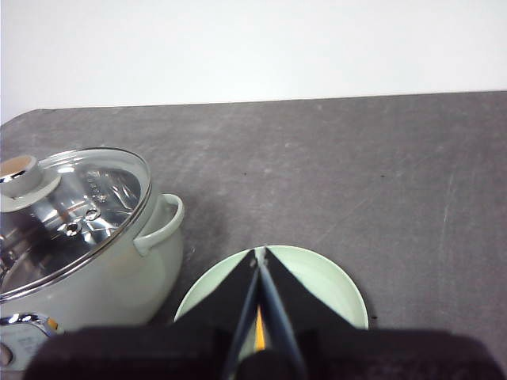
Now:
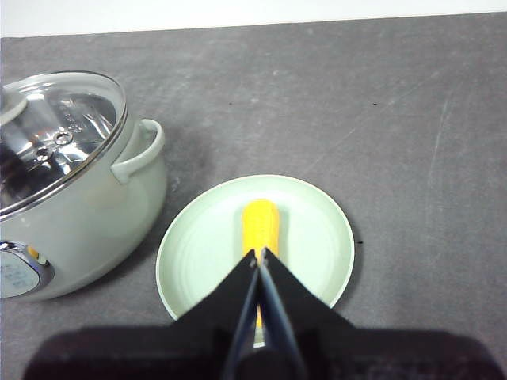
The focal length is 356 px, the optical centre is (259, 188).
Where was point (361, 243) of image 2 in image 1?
[375, 318]
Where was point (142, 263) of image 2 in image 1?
hidden
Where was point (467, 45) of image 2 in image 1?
[469, 121]
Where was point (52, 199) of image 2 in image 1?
[77, 273]
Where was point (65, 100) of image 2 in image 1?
[92, 172]
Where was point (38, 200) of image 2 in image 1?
[64, 274]
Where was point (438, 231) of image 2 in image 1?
[452, 307]
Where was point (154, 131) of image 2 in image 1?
[176, 206]
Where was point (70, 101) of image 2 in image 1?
[96, 172]
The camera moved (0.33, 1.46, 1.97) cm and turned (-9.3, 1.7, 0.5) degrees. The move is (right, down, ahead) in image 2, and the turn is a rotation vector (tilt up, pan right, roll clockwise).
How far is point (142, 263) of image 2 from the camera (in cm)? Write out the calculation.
Match in image 1: hidden, so can't triangulate
Depth ≈ 40.1 cm
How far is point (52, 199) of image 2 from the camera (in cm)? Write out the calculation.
Match in image 1: (77, 273)
Lens distortion: small
With the camera's turn undone = (77, 273) rotated by (9.3, -1.7, -0.5) degrees = (69, 216)
Parallax in x = 69 − 52 = 17 px
Pixels from centre = 69 − 259 = -190 px
Depth = (focal length × move right − pixels from centre × move ahead) / parallax = (356 × 0.33 − (-190) × 1.97) / 17 = (117.48 − (-374.3)) / 17 = 491.78 / 17 = 28.9 cm
